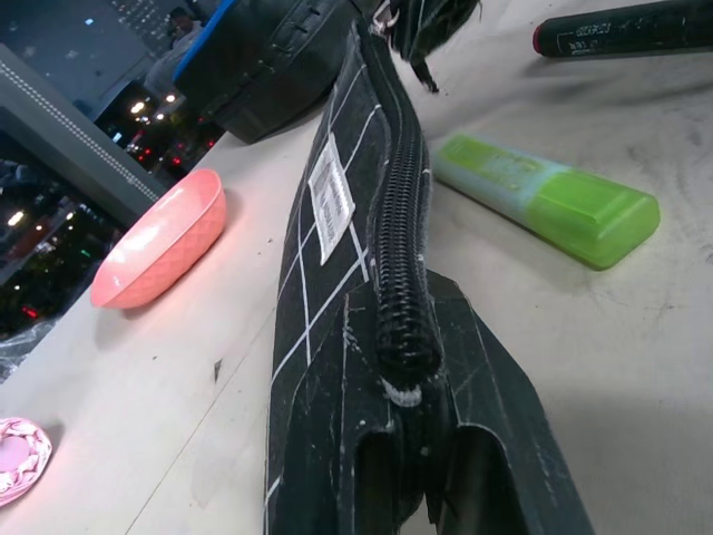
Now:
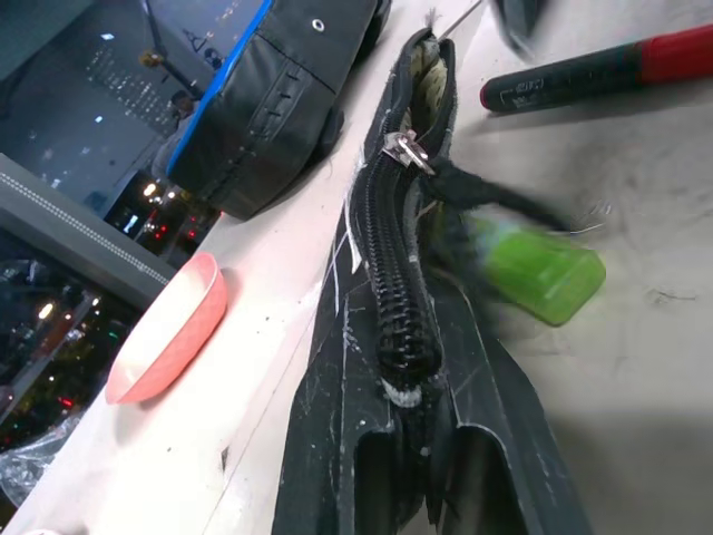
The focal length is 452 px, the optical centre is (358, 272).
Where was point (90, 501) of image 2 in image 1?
[67, 398]
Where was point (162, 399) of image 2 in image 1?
[149, 309]
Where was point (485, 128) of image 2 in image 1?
[533, 72]
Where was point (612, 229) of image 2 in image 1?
[668, 182]
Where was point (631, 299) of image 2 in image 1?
[683, 251]
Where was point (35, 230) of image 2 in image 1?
[19, 121]
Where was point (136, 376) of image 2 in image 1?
[125, 282]
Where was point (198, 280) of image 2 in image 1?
[197, 195]
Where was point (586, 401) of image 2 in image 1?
[624, 343]
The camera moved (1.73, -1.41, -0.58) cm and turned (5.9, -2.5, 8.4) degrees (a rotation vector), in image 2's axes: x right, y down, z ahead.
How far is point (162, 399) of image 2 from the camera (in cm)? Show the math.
Match in image 1: (149, 309)
Lens distortion: small
With the camera's turn undone = (149, 309) rotated by (-5.9, 2.5, -8.4) degrees = (180, 384)
Parallax in x = 180 - 162 = 18 px
Pixels from centre = 180 - 358 = -178 px
Depth = (focal length * move right - pixels from centre * move ahead) / parallax = (452 * 1.73 - (-178) * (-0.58)) / 18 = (781.96 - 103.24) / 18 = 678.72 / 18 = 37.7 cm
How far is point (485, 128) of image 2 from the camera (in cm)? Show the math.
Match in image 1: (533, 72)
Lens distortion: small
With the camera's turn undone = (533, 72) rotated by (-5.9, 2.5, -8.4) degrees = (521, 99)
Parallax in x = 521 - 485 = 36 px
Pixels from centre = 521 - 358 = 163 px
Depth = (focal length * move right - pixels from centre * move ahead) / parallax = (452 * 1.73 - 163 * (-0.58)) / 36 = (781.96 - (-94.54)) / 36 = 876.5 / 36 = 24.3 cm
